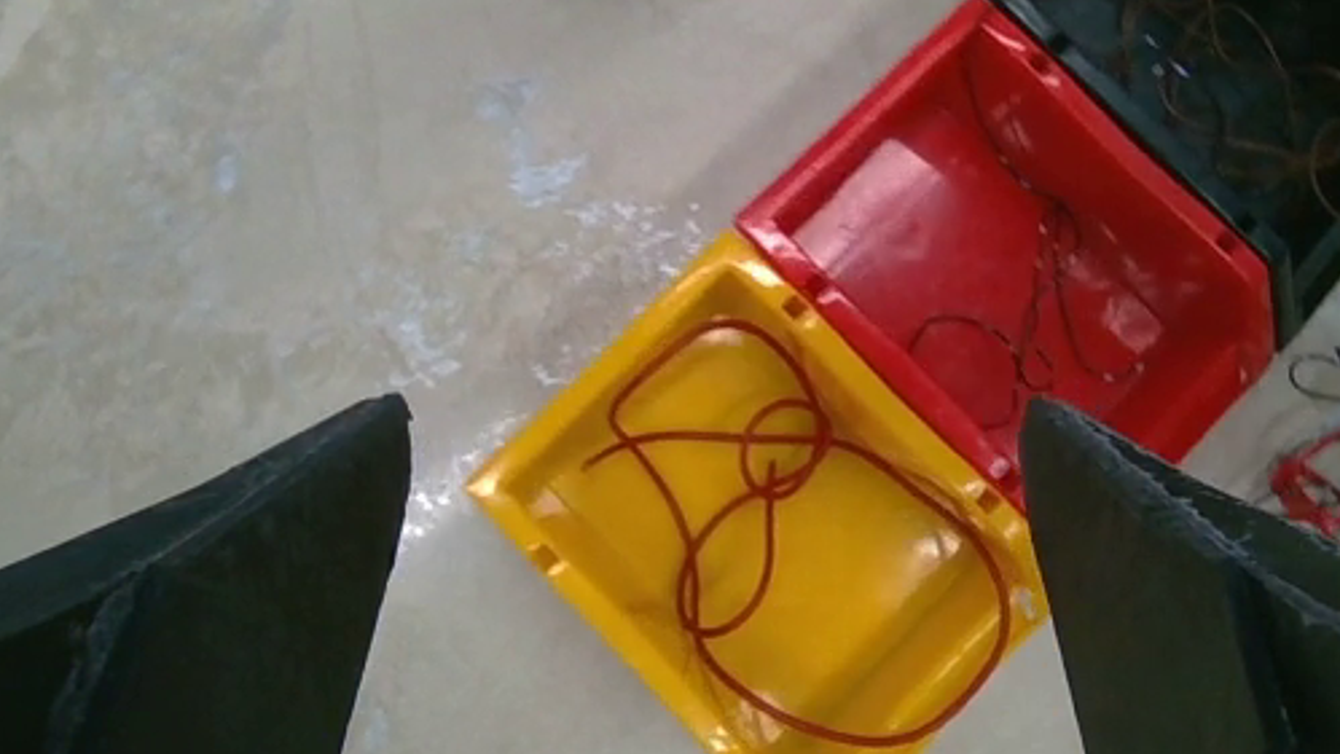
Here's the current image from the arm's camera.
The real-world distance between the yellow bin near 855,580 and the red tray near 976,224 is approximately 15cm.
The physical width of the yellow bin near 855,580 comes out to 12cm.
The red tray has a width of 12cm.
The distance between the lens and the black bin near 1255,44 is 45cm.
